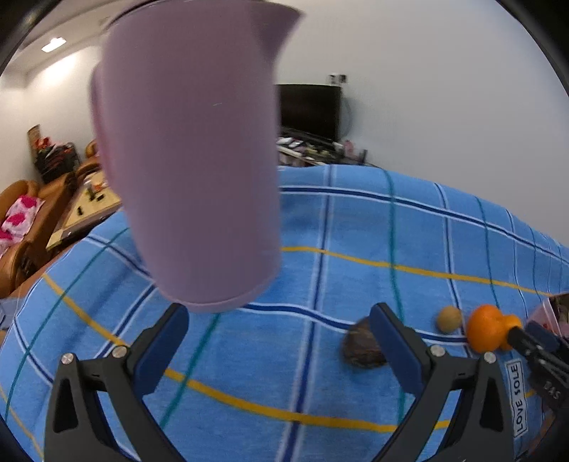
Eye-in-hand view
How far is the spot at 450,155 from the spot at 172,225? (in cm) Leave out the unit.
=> 142.9
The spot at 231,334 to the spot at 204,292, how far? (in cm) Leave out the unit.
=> 3.8
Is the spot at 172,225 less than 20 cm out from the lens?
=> Yes
